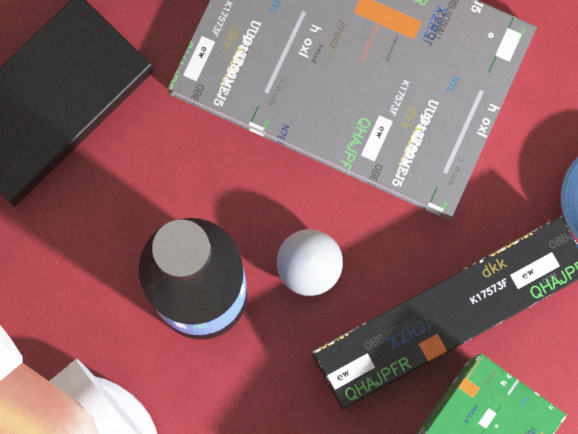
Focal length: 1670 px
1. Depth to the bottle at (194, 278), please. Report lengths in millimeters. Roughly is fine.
890mm
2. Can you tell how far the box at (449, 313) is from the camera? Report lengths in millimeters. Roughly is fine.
1059mm
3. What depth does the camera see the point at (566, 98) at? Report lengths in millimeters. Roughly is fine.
1119mm
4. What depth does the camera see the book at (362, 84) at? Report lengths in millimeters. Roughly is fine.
1101mm
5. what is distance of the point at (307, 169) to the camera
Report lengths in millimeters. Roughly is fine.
1111mm
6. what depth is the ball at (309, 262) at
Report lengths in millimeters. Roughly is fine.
1059mm
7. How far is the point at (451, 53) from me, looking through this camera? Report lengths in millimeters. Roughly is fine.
1104mm
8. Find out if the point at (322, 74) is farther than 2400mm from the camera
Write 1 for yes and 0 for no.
0
